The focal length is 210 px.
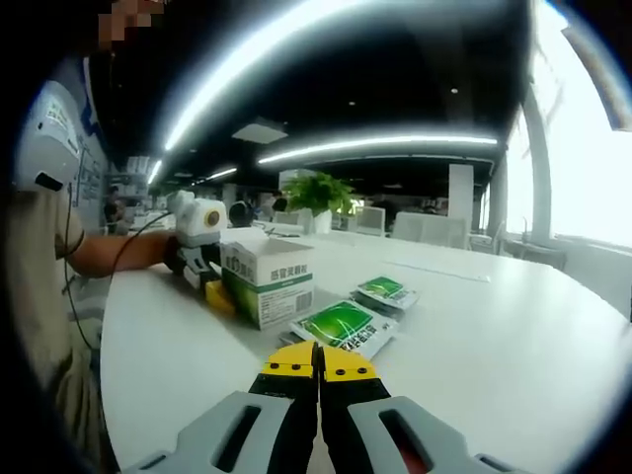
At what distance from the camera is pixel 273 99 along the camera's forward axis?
2.60m

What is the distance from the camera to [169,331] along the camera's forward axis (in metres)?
0.15

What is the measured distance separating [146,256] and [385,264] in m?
0.53

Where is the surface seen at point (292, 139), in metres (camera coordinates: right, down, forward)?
(-0.704, -2.156, 3.949)

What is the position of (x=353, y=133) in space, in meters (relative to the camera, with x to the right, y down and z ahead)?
(0.511, -2.107, 3.624)

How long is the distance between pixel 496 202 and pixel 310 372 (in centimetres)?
484.2

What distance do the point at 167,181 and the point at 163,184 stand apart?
132 millimetres

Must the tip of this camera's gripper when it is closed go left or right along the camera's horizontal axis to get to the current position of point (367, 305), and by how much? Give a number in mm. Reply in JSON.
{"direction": "right", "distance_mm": 35}

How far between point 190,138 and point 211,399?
4980 millimetres

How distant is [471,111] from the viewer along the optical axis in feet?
6.84

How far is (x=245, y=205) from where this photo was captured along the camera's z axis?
2.143ft

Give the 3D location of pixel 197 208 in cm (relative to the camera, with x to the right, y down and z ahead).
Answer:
(-17.7, -4.7, 24.6)

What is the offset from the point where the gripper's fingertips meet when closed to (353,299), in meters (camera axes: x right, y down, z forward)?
(0.020, 0.012, 0.114)

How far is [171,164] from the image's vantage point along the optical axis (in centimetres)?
393.5

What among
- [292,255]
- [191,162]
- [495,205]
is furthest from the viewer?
[191,162]

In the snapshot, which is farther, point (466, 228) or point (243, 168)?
point (243, 168)

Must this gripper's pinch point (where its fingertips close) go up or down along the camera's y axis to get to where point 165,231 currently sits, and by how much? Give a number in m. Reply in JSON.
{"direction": "up", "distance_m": 0.075}

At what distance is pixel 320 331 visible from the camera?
0.516ft

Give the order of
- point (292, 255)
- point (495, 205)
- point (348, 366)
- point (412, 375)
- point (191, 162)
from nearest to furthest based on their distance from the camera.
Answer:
1. point (348, 366)
2. point (412, 375)
3. point (292, 255)
4. point (495, 205)
5. point (191, 162)

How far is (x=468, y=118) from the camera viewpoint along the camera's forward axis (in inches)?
90.04

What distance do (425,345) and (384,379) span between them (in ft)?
0.22

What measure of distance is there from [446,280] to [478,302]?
0.404 feet

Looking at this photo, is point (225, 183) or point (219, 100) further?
point (225, 183)

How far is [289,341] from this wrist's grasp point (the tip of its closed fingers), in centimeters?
7.0

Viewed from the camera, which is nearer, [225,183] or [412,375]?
[412,375]

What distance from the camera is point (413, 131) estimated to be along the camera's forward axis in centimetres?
318.6

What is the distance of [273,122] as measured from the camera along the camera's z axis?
3347mm
